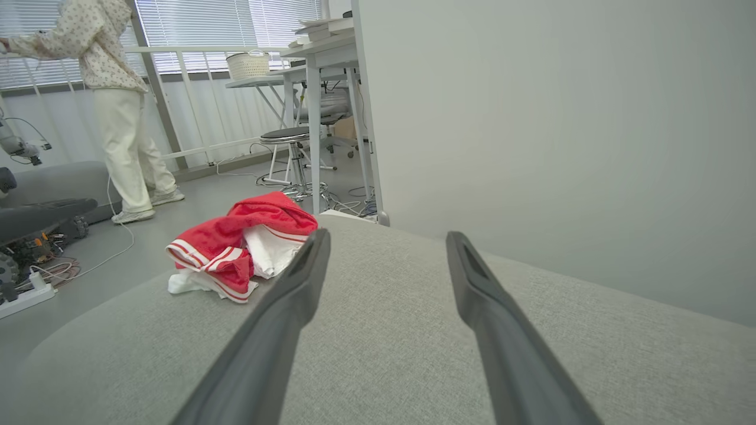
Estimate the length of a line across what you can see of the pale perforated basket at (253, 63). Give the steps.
Actual span ≈ 28.6 cm
Endpoints: (229, 68), (269, 61)
Span in pixels = √((269 - 229)² + (68 - 61)²) = 41 px
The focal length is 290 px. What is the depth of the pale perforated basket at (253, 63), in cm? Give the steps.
Depth = focal length · actual span / span in pixels = 290 · 28.6 / 41 = 202.3 cm
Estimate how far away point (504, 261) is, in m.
0.390
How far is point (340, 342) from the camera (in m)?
0.274
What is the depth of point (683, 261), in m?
0.410
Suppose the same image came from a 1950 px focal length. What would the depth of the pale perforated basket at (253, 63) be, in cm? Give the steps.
Depth = focal length · actual span / span in pixels = 1950 · 28.6 / 41 = 1360.2 cm
